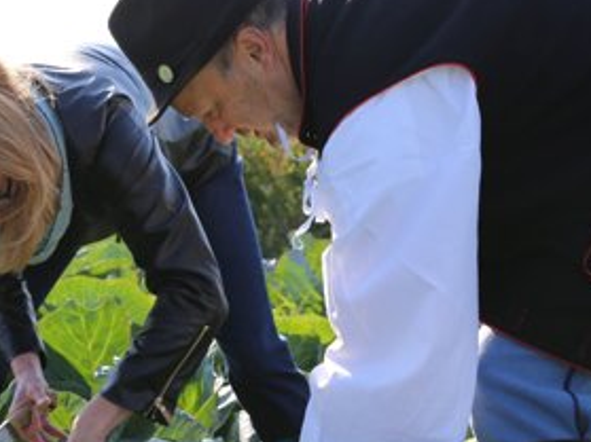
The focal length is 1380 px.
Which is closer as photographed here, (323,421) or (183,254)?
(323,421)

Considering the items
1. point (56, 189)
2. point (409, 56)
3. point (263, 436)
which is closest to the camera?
point (409, 56)

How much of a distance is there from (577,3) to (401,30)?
1.03 ft

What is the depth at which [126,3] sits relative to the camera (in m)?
2.09

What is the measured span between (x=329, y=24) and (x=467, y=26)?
200mm

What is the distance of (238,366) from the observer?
2792 millimetres

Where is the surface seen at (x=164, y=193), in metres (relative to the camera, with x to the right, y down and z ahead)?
(-0.22, -0.05, 2.32)

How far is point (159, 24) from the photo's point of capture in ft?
6.66

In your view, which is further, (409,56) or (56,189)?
(56,189)

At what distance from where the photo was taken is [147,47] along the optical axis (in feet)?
6.74

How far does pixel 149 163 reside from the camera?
233 cm

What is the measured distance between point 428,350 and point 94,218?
3.07ft

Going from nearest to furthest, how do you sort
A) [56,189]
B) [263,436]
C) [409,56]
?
1. [409,56]
2. [56,189]
3. [263,436]

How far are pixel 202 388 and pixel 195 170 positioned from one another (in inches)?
17.7

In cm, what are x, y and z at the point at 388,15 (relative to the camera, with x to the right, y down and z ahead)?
(13, -29, 194)

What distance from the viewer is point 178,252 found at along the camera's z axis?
231 cm

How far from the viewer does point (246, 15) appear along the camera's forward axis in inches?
79.1

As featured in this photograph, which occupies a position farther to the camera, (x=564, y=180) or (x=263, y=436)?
(x=263, y=436)

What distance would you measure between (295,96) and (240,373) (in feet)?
2.94

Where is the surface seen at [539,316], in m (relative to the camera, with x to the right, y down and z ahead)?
(0.37, 0.14, 2.09)

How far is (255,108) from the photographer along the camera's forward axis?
2.06m

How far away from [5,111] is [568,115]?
867 millimetres

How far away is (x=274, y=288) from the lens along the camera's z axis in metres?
4.28
